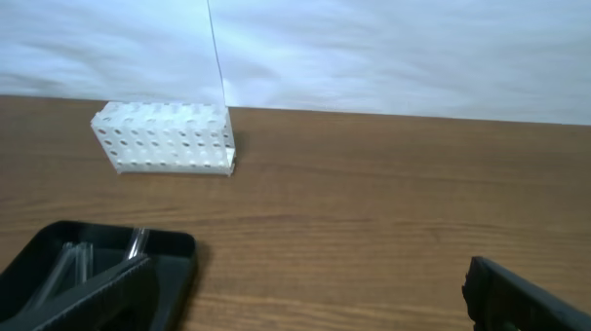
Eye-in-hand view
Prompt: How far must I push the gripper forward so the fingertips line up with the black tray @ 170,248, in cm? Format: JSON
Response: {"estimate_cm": 18.8}

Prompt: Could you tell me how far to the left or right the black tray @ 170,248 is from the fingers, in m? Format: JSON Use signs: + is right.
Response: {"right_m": -0.182}

